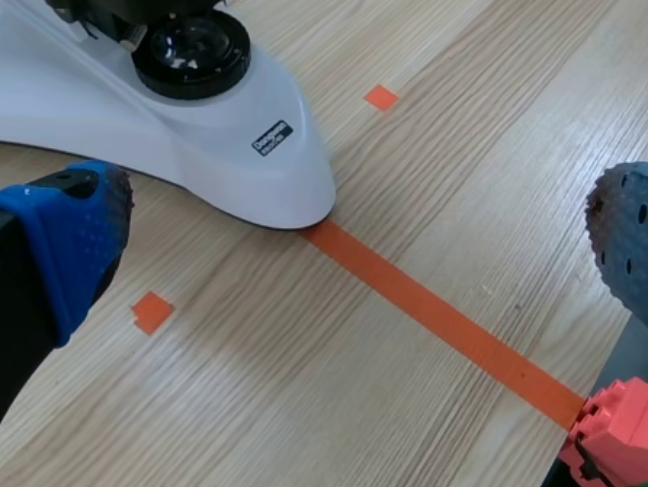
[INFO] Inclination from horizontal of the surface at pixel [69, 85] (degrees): 23°
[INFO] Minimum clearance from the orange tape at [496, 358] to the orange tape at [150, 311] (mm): 87 mm
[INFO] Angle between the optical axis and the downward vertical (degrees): 30°
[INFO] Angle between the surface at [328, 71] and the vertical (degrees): 90°
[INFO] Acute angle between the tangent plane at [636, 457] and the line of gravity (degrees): 11°
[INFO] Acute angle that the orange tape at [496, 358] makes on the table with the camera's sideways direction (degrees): 39°
